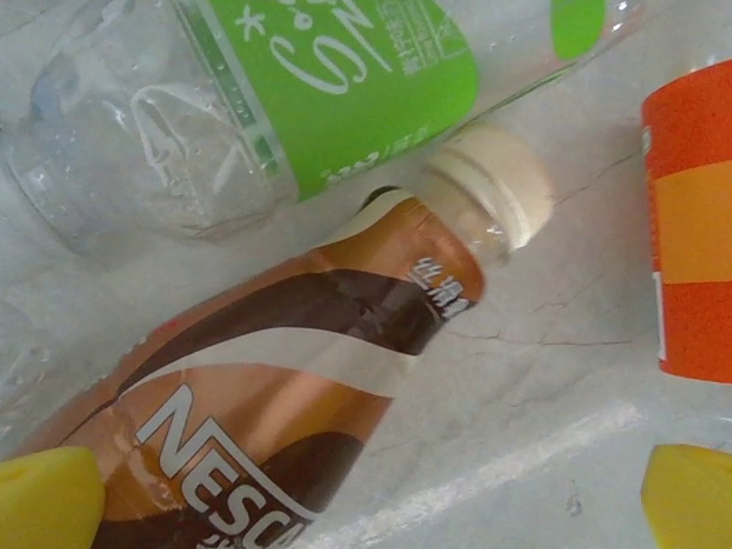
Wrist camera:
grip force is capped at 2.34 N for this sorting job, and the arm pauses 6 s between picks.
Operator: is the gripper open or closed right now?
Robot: it's open, with the two yellow fingers wide apart.
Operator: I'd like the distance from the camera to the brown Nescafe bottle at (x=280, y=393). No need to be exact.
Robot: 103 mm
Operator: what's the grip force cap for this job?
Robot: 2.34 N
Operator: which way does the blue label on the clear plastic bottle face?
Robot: the label on the clear bottle is actually green, not blue.
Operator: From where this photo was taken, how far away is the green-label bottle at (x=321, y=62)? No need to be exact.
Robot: 96 mm
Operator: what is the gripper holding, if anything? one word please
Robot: nothing
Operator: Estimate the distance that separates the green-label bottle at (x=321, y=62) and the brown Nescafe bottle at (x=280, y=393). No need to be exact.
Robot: 61 mm
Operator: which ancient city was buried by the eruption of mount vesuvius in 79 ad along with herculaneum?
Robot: it was pompeii, a roman city near modern naples.
